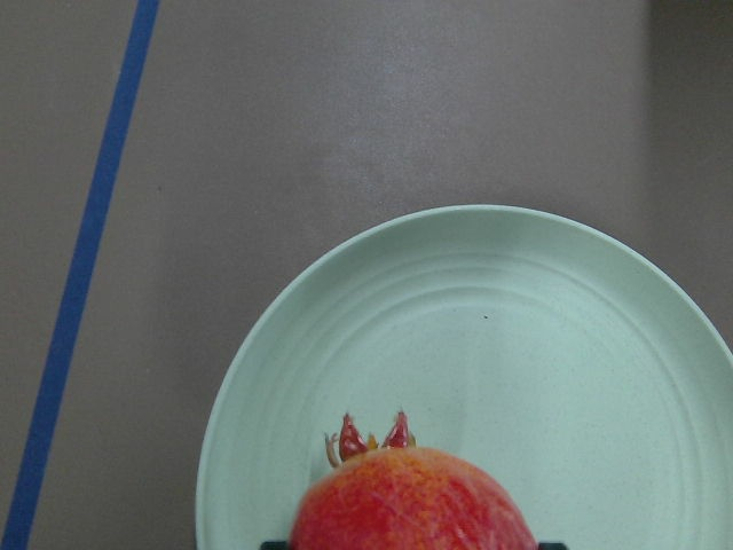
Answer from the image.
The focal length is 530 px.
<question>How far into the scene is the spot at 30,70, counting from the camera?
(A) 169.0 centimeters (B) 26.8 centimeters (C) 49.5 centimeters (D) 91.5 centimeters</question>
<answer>B</answer>
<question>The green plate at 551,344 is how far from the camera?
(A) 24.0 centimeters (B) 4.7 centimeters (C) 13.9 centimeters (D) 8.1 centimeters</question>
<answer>A</answer>
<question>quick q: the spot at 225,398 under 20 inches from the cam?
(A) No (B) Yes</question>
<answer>B</answer>
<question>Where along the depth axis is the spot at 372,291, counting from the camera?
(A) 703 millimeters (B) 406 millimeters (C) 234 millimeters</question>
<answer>C</answer>
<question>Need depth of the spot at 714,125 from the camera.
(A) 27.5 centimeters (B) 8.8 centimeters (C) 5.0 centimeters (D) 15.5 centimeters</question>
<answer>A</answer>
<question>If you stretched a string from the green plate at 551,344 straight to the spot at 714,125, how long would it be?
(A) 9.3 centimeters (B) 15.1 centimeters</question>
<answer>B</answer>
